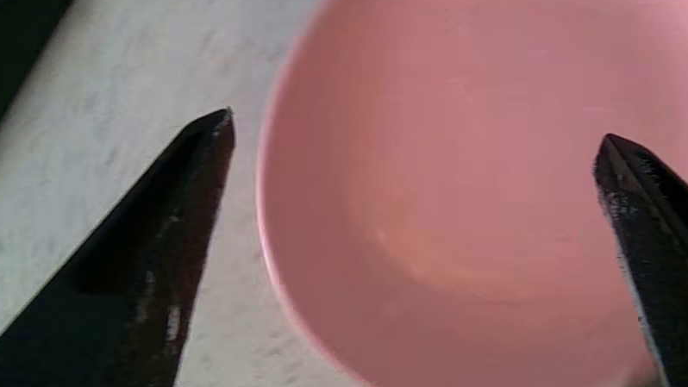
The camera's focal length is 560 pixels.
What depth does the camera see point [369, 232] at?
Answer: approx. 22.5 centimetres
Say whether point [534, 216] is located less than 32 centimetres from the camera that shot this. Return a boolean.
Answer: true
What distance is point [4, 114] from the camera at?
Answer: approx. 18.9 centimetres
Looking at this photo, what's the depth of point [109, 157]?
Answer: approx. 20.3 centimetres
From the camera, how far is point [246, 383]?
Answer: approx. 23.1 centimetres
How far is point [534, 216] to point [4, 114]?
Answer: approx. 20.9 centimetres
